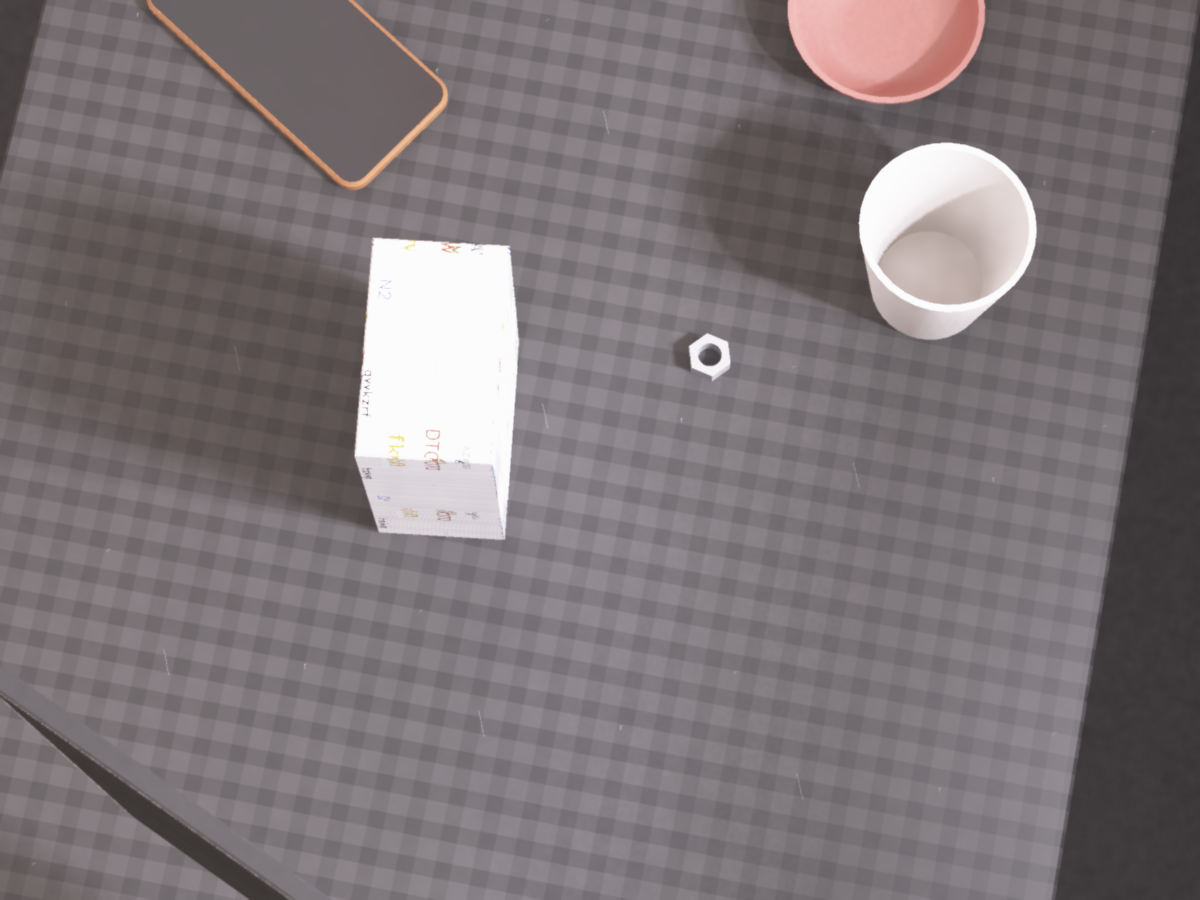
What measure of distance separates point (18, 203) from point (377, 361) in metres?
0.286

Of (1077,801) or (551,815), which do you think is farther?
(1077,801)

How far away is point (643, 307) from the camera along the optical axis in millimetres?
1631

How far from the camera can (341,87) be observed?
1.651 metres

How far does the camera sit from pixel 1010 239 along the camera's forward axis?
157.6cm

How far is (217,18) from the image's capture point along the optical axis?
166.0cm

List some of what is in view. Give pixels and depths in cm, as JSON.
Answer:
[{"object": "box", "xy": [438, 388], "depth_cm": 145.3}]

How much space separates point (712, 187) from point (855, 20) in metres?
0.117

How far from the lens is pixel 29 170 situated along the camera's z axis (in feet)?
5.410

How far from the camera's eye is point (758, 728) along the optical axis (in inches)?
62.18

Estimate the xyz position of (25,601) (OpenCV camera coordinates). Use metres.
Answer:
(-0.285, 0.075, 1.595)

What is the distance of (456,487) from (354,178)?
0.721 feet

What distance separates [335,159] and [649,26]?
17.8 centimetres

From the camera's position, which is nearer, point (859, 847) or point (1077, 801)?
point (859, 847)

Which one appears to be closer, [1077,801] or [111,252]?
[111,252]

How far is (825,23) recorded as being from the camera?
1.662m

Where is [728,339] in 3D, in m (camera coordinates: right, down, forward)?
(0.065, -0.056, 1.627)

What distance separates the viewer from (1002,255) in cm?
159.1
